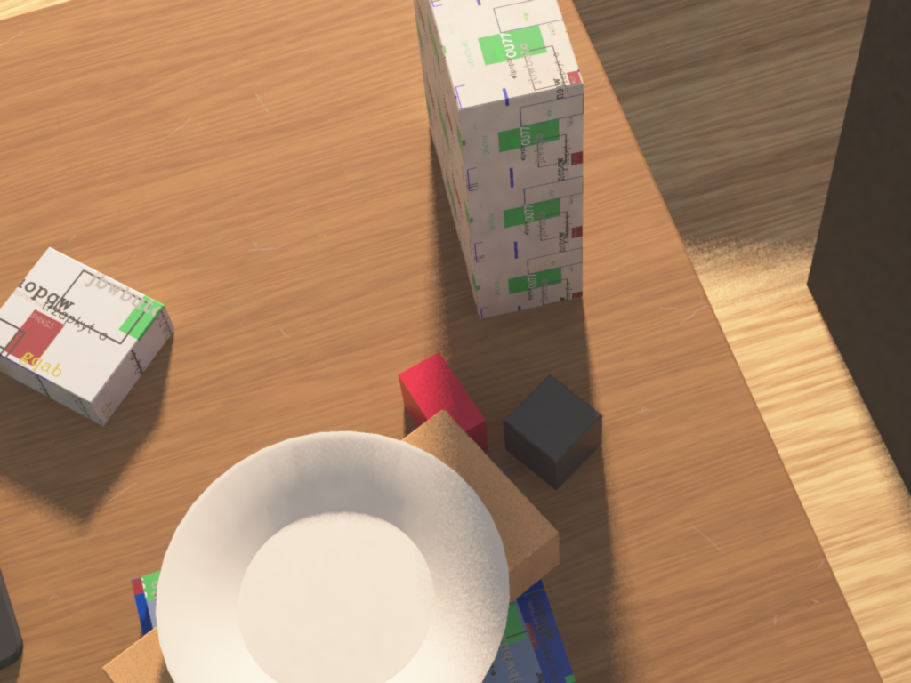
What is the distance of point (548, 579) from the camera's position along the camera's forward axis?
94.3 centimetres

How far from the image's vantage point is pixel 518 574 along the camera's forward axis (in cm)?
86.6

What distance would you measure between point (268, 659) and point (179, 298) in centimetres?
28.5

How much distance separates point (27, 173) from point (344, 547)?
1.245 feet

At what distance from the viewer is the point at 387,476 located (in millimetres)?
869

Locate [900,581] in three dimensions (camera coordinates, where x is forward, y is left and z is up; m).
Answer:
(1.715, -0.440, -0.237)

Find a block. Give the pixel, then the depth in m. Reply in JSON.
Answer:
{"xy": [440, 392], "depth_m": 0.960}

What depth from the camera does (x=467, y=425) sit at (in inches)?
37.37

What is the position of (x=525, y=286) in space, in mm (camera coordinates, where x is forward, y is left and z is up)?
(1002, -40, 32)

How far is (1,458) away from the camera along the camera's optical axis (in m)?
0.999

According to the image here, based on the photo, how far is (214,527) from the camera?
33.84 inches

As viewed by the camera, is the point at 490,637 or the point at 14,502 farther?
the point at 14,502

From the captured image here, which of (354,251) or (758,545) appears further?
(354,251)

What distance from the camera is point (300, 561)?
859 mm

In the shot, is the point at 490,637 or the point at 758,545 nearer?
the point at 490,637

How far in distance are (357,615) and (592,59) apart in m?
0.434

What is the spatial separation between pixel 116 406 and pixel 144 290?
0.261 feet

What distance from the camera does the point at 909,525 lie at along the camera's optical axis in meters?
1.742
